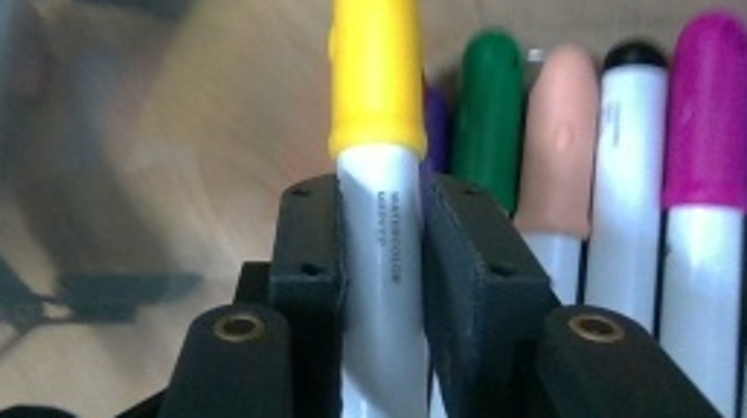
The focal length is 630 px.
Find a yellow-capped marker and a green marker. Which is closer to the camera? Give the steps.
Yellow-capped marker: at (376, 30), depth ≈ 12.2 cm
Green marker: at (492, 65), depth ≈ 16.0 cm
Depths: 12.2 < 16.0
Closer to the camera: yellow-capped marker
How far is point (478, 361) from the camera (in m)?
0.077
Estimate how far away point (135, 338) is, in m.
0.207
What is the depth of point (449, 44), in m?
0.186
